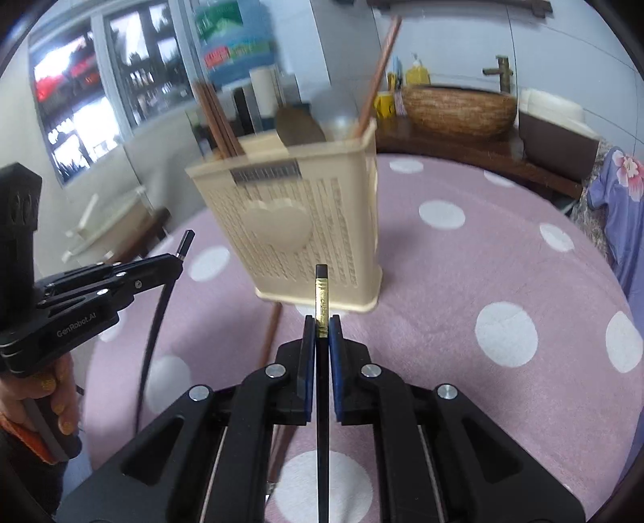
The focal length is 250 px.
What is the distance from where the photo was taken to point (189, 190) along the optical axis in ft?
3.065

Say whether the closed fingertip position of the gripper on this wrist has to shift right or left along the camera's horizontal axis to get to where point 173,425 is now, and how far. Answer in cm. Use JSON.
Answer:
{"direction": "left", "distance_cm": 4.5}

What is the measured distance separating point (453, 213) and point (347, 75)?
741 millimetres

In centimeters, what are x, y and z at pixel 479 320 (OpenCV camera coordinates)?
(14.5, 5.4, 18.7)

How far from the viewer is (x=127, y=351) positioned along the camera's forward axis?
0.235m

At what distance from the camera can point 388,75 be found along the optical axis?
0.816 metres

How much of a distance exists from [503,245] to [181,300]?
41.8 centimetres

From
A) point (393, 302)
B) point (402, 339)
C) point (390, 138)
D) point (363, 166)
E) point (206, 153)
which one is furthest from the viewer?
point (206, 153)

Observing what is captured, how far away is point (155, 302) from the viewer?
0.297 m

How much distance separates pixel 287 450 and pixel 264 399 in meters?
0.125

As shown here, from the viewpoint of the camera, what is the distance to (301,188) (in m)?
0.150

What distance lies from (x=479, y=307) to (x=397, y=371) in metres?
0.102

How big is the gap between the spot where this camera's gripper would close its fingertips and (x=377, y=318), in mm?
102

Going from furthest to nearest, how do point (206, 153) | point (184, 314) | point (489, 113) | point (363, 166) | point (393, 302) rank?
1. point (206, 153)
2. point (489, 113)
3. point (184, 314)
4. point (393, 302)
5. point (363, 166)

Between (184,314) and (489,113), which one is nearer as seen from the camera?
(184,314)

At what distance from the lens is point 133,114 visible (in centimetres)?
65.1

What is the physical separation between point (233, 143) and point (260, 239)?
9.7 cm

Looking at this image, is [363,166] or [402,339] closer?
[363,166]

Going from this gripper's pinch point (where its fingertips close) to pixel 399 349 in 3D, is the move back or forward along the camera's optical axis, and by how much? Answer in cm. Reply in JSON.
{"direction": "forward", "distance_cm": 6.0}

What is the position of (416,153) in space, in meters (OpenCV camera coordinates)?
(0.266, -0.296, 0.606)

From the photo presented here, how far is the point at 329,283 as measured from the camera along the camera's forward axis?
0.702ft

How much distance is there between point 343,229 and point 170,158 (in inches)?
38.80

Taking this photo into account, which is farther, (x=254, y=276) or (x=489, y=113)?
(x=489, y=113)

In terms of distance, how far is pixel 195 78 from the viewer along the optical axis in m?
0.750

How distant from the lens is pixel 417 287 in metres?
0.234

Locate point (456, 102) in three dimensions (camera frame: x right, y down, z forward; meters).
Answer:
(0.338, -0.395, 0.455)

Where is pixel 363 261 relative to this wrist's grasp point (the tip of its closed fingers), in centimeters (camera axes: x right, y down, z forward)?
(3.1, -3.6, 5.6)
